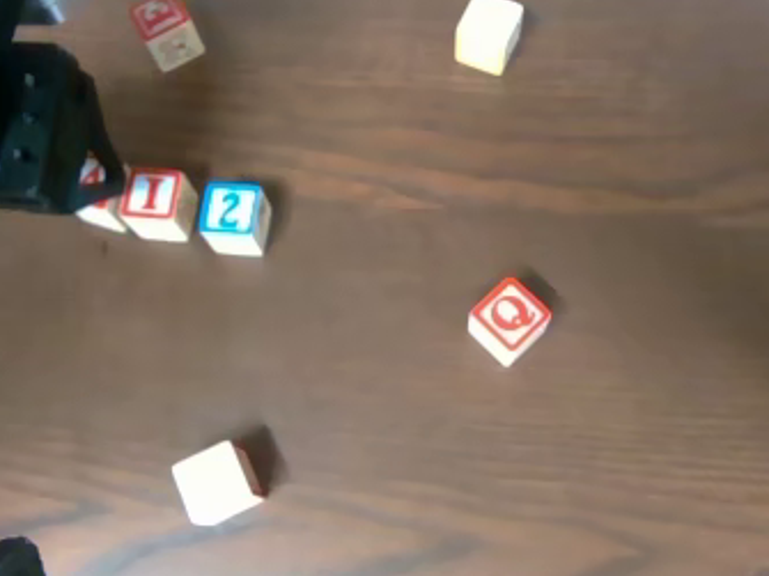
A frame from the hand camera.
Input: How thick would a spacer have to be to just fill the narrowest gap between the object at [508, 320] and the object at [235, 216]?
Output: Roughly 11.9 cm.
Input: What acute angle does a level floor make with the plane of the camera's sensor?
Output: Roughly 20°.
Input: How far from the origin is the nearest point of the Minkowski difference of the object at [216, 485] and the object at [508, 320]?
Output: Roughly 12.7 cm.
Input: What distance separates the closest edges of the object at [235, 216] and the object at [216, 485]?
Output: Roughly 10.6 cm.
